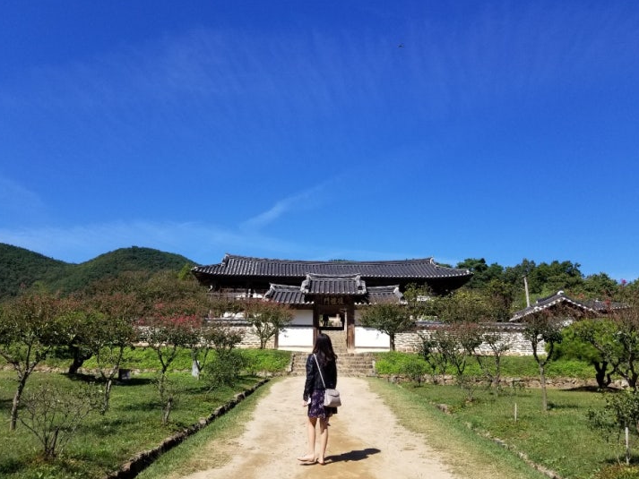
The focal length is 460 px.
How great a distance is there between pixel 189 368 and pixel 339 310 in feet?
35.1

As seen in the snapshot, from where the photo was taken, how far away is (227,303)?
29427mm

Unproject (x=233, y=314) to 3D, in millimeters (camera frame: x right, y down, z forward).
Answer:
(-5728, 5033, 30954)

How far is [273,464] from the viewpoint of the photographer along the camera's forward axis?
23.0ft

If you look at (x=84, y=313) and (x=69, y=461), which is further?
(x=84, y=313)

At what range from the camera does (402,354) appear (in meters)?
23.8

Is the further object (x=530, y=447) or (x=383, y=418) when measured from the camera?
(x=383, y=418)

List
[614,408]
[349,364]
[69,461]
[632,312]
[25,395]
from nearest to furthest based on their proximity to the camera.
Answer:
[69,461] < [614,408] < [632,312] < [25,395] < [349,364]

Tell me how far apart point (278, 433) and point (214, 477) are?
3.30 meters

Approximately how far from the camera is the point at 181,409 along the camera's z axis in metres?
11.0

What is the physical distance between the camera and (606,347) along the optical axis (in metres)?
9.79

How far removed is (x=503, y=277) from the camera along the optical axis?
64939mm

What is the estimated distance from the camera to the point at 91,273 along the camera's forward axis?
71.1m

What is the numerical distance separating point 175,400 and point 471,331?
34.3ft

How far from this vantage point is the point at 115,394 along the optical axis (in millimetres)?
14160

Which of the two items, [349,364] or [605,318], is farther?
[349,364]

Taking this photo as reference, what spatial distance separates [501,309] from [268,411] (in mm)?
26158

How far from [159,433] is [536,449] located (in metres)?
6.64

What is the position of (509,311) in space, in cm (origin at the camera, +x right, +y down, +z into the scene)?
(1573, 596, 3838)

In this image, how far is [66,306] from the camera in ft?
44.5

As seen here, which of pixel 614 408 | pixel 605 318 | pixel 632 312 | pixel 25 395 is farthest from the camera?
pixel 605 318

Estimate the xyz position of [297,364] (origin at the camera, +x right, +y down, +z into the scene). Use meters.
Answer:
(-1.09, 6.39, 23.60)

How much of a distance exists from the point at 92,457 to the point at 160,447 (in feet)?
4.21
